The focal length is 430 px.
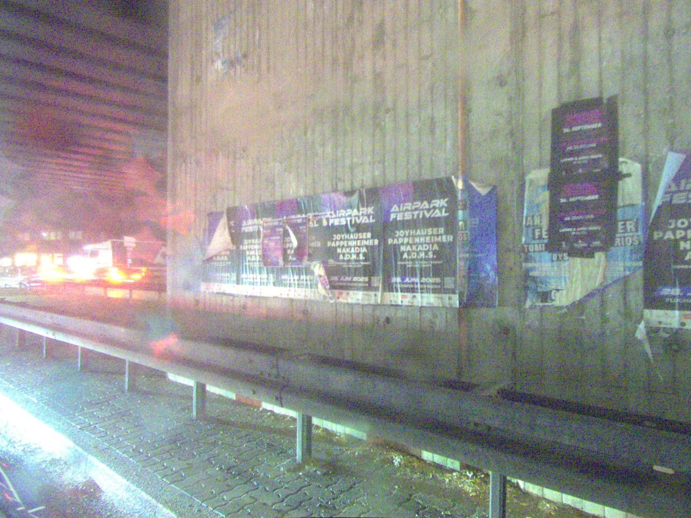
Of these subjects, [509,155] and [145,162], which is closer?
[509,155]

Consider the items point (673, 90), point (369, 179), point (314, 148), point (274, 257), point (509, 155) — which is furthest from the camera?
point (274, 257)

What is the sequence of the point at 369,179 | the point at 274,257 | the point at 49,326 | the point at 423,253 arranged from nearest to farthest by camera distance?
the point at 423,253
the point at 369,179
the point at 274,257
the point at 49,326

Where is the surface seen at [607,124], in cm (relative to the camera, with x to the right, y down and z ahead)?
(135, -68, 223)

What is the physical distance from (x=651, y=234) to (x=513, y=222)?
2.24 feet

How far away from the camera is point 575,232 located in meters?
2.34

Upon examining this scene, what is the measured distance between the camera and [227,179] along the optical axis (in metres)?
4.27

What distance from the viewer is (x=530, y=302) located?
96.6 inches

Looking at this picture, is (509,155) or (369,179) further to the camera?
(369,179)

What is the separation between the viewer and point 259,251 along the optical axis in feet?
13.0

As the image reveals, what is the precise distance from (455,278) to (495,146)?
83 cm

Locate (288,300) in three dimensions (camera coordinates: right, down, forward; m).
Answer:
(-0.49, 0.35, 3.72)

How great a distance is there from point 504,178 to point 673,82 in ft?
2.94

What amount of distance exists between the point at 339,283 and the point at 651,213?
80.6 inches

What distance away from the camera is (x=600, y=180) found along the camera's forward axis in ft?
7.43

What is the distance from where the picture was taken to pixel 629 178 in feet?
7.17

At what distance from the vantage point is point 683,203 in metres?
2.05

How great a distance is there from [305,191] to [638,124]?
233 cm

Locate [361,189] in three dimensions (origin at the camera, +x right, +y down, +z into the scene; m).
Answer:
(0.12, -0.51, 3.22)

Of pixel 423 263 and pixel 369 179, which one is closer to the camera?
pixel 423 263

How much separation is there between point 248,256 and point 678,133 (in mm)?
3244

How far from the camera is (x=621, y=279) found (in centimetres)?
221

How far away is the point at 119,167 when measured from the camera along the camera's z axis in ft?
52.5
